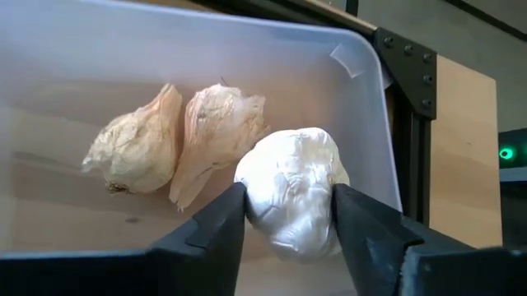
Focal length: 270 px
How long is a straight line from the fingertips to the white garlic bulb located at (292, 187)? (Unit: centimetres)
Approx. 1.5 centimetres.

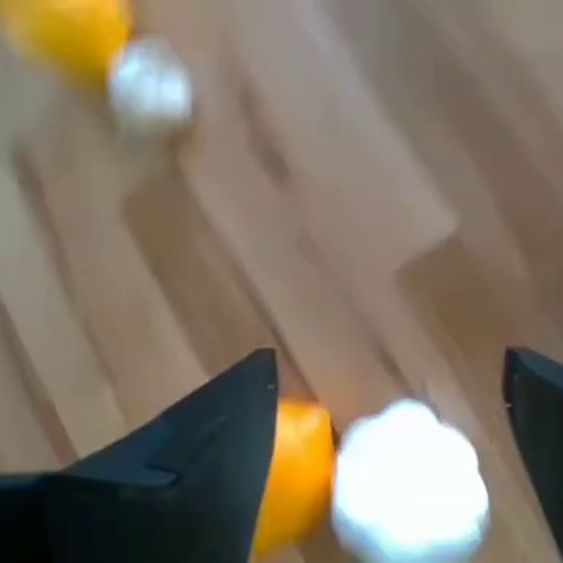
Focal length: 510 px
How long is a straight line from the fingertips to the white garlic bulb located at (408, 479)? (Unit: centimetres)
Approx. 6.7 centimetres.

